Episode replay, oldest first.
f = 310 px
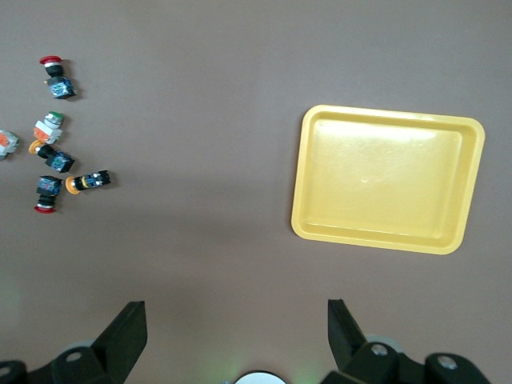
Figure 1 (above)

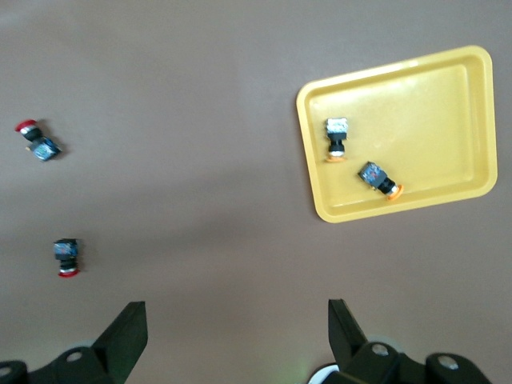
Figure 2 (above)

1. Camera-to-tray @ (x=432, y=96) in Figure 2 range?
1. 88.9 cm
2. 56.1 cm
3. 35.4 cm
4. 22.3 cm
2.
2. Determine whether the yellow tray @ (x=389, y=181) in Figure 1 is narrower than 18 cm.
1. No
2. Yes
1.
